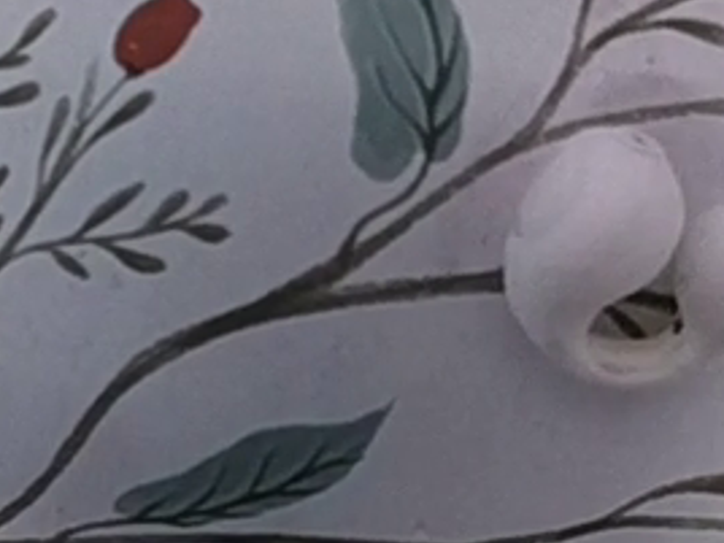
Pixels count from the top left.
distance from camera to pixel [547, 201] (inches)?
Roughly 3.0 inches from the viewpoint.
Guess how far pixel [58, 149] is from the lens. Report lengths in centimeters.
I'd estimate 8.7 centimeters.
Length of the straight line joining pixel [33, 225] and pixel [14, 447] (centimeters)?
My estimate is 2.3 centimeters.
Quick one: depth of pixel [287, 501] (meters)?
Roughly 0.091 meters from the viewpoint.
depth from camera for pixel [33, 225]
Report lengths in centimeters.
Approximately 8.7 centimeters.
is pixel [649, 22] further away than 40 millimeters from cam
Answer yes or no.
yes
